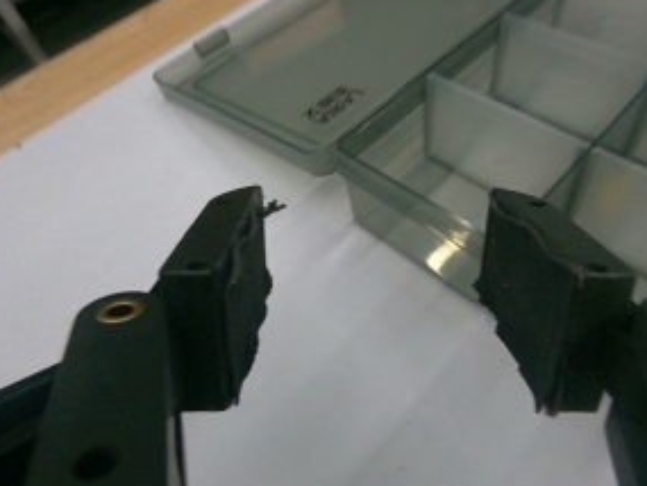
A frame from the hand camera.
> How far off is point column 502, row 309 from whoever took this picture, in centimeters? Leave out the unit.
9.9
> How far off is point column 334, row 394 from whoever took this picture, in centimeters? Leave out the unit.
15.9
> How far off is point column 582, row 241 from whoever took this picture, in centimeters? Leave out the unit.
8.4
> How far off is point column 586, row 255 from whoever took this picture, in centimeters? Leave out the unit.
7.9
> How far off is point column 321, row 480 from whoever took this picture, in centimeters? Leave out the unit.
14.4
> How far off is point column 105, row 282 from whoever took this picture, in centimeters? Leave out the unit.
20.0
